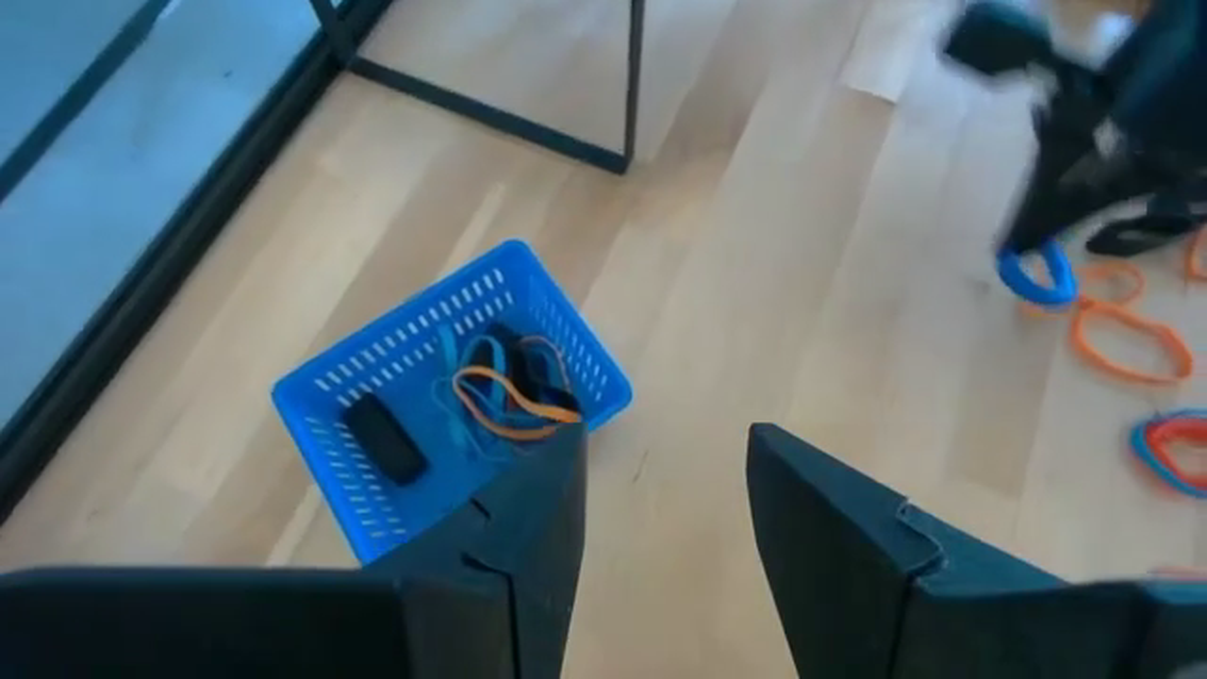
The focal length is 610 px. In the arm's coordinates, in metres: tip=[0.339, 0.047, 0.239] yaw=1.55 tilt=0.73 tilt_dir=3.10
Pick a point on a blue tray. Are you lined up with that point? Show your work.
Blue tray: at (455, 425)
Where the gripper would land if it went straight down: (620, 546)
Gap right in the picture ≈ -0.092 m
Gap up in the picture ≈ 0.063 m
Picture right, in the arm's axes = (cos(yaw), sin(yaw)) = (cos(1.55), sin(1.55)) = (0.021, 1.000)
Picture up, in the arm's axes = (-sin(yaw), cos(yaw)) = (-1.000, 0.021)
Move = gap right × picture right + gap up × picture up = -0.092 × (0.021, 1.000) + 0.063 × (-1.000, 0.021) = (-0.065, -0.091) m
Target = tip + move = (0.339, 0.047) + (-0.065, -0.091) = (0.274, -0.044) m
Length of the move = √((-0.065)² + (-0.091)²) = 0.112 m
Lined up (within 0.02 m)? 0.112 ≥ 0.02, so no
